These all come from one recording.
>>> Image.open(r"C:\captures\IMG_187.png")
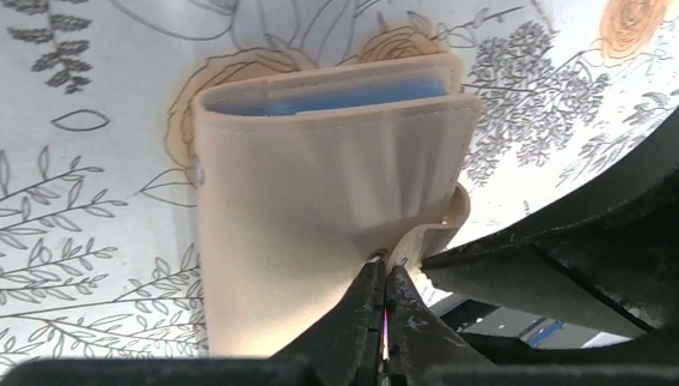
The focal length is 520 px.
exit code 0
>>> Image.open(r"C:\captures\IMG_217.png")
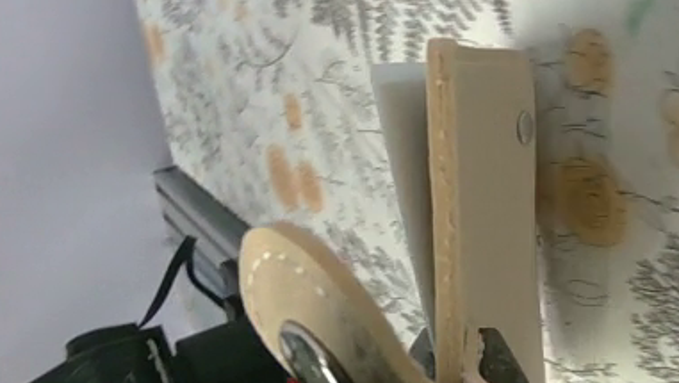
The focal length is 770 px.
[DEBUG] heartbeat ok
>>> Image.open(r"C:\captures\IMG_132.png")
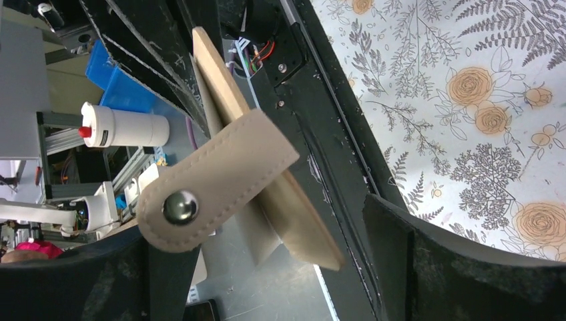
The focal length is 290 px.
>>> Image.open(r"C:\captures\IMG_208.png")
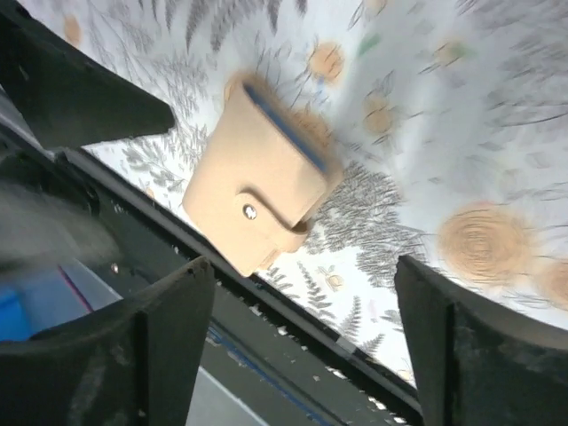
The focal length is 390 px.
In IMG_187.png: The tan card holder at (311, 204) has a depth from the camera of 12.5 centimeters.
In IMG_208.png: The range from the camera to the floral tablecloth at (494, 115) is 15.2 centimeters.
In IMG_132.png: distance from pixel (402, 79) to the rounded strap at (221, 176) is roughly 32.0 centimeters
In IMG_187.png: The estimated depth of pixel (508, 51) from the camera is 15.6 centimeters.
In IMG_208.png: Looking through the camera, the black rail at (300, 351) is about 28.3 centimeters away.
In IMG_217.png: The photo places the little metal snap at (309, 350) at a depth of 8.6 centimeters.
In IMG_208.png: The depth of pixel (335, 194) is 21.3 centimeters.
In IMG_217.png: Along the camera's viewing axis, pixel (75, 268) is 76.7 centimeters out.
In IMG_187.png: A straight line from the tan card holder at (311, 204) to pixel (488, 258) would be 5.2 centimeters long.
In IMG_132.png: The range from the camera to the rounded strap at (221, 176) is 8.2 centimeters.
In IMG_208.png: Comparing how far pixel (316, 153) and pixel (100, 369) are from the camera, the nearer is pixel (100, 369).
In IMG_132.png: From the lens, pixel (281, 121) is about 45.8 centimeters away.
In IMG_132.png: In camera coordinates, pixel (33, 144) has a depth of 179.2 centimeters.
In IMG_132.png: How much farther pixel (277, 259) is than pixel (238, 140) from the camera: 38.4 centimeters.
